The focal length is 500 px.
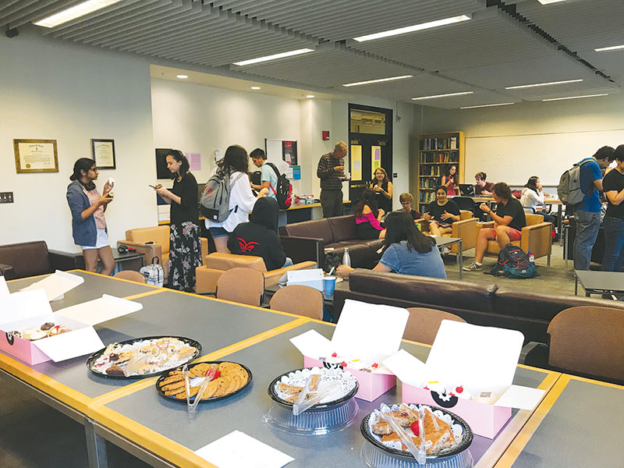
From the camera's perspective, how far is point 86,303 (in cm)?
244

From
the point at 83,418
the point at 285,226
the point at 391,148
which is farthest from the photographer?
the point at 391,148

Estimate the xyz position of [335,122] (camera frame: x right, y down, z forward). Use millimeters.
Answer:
(488, -2372, 10664)

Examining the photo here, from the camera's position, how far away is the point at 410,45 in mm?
6004

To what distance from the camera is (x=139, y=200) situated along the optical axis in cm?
659

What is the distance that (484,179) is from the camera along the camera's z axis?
11289 mm

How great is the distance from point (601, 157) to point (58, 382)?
6144 millimetres

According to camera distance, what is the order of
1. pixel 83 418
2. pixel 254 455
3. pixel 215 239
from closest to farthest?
pixel 254 455 → pixel 83 418 → pixel 215 239

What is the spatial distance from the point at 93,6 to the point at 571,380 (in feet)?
15.2

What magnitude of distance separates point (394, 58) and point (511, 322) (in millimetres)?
4758

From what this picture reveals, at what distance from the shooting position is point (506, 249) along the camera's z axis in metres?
6.65

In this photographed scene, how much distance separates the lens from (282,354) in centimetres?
197

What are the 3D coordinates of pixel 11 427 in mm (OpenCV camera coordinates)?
(-1600, 1027, 2678)

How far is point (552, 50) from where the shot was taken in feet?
20.8

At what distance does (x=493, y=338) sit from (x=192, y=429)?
919 mm

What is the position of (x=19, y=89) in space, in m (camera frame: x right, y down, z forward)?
(-3.13, -1.55, 5.38)

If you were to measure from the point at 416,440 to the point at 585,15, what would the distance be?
17.0ft

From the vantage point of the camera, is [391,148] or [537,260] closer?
[537,260]

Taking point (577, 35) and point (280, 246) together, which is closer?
point (280, 246)

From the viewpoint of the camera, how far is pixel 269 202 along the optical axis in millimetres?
4512

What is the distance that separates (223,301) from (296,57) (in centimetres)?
456

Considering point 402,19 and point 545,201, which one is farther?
point 545,201

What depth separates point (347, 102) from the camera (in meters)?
10.8
